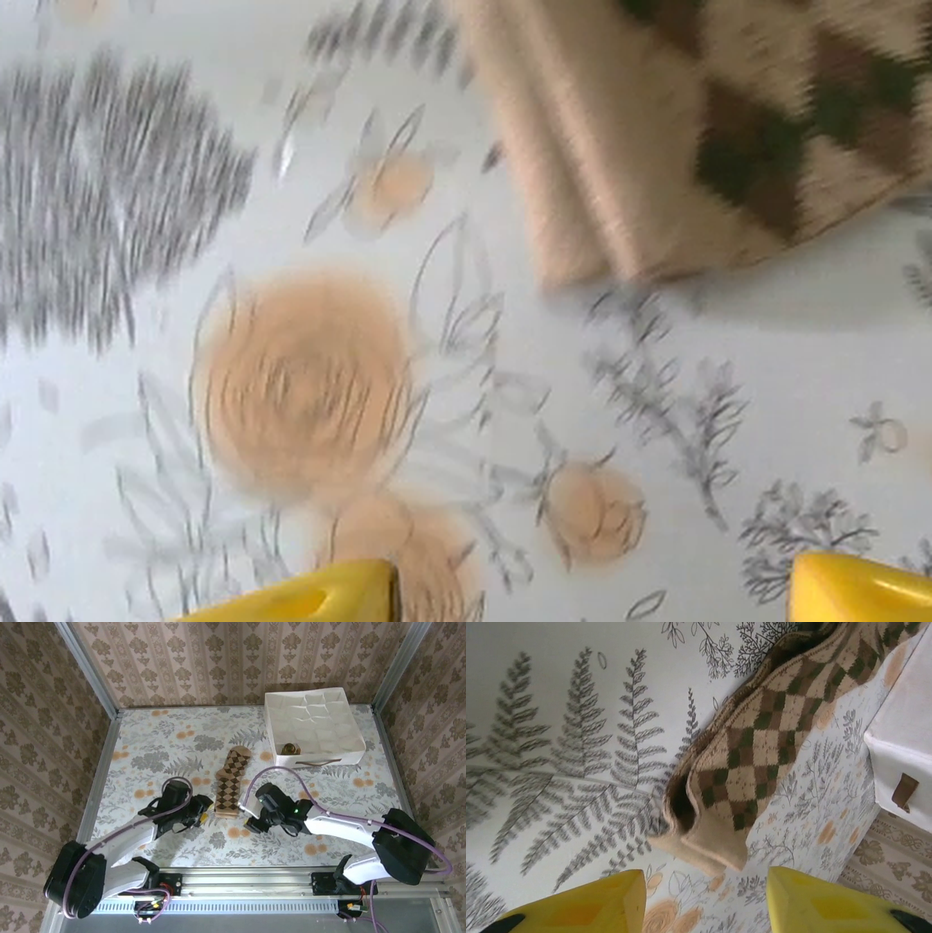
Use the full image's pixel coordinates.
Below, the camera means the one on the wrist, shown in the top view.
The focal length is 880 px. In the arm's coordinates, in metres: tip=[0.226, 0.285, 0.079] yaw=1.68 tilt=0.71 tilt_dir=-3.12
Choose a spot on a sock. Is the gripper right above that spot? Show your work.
Sock: at (894, 41)
Going straight down, the gripper lands at: (567, 564)
Offset right in the picture ~ 0.066 m
Offset up in the picture ~ 0.096 m
Picture right, in the arm's axes = (cos(yaw), sin(yaw)) = (cos(1.68), sin(1.68)) = (-0.109, 0.994)
Picture up, in the arm's axes = (-sin(yaw), cos(yaw)) = (-0.994, -0.109)
Move = offset right * picture right + offset up * picture up = 0.066 * (-0.109, 0.994) + 0.096 * (-0.994, -0.109) = (-0.103, 0.055) m
New position = tip + move = (0.226, 0.285) + (-0.103, 0.055) = (0.123, 0.340) m
Distance to move = sqrt((-0.103)**2 + 0.055**2) = 0.117 m
Lined up (within 0.02 m)? 0.117 >= 0.02, so no
